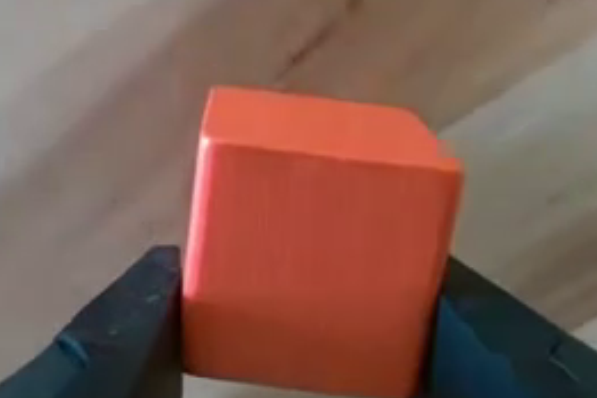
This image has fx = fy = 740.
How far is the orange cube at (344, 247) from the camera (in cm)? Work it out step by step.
Real span ≈ 2.9 cm
Edge pixels: (190, 227), (444, 261)
Apparent span = √((444 - 190)² + (261 - 227)²) = 256 px
Depth = focal length · real span / apparent span = 740 · 2.9 / 256 = 8.4 cm
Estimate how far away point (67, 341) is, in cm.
7.4
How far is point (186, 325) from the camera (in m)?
0.087
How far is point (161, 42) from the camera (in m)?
0.118
